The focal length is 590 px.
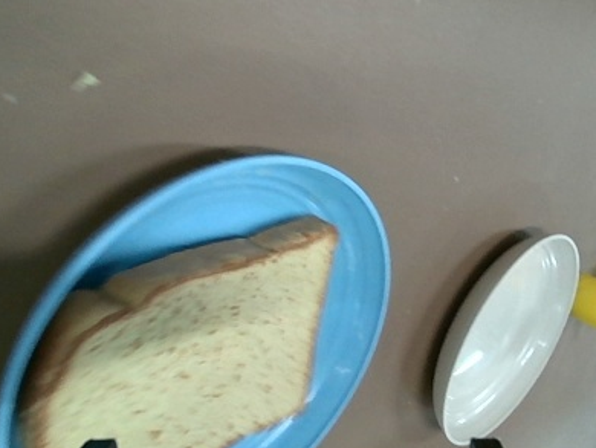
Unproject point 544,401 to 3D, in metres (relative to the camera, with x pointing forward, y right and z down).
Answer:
(0.714, 0.306, 0.220)

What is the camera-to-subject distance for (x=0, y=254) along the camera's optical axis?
0.210m

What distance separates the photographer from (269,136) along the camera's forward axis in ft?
0.884

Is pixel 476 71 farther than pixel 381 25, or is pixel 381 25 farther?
pixel 476 71

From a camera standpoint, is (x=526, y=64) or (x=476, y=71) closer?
(x=476, y=71)

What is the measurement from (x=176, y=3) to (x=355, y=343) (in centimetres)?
21.2

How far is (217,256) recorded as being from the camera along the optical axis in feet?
0.831

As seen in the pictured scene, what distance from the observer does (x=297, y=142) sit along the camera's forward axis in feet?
0.923

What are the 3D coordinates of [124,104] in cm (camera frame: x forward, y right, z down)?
(21.8, -6.2, -4.3)

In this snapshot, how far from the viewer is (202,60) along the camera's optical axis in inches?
9.13

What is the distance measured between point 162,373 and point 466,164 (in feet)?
0.787

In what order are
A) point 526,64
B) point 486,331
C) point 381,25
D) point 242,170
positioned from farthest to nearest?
1. point 486,331
2. point 526,64
3. point 381,25
4. point 242,170

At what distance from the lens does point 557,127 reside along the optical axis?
454 millimetres

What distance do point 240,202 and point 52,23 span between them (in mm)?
103

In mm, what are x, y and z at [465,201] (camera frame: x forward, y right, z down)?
(404, 116, -16)

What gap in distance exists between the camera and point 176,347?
0.805ft

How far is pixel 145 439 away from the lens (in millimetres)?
254

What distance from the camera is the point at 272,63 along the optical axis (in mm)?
254

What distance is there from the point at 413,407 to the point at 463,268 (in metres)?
0.121

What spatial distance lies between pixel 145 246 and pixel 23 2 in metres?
0.096

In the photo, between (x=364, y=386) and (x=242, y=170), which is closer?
(x=242, y=170)

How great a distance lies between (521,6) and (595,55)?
133 millimetres

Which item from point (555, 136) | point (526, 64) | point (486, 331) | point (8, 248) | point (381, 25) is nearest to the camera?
point (8, 248)
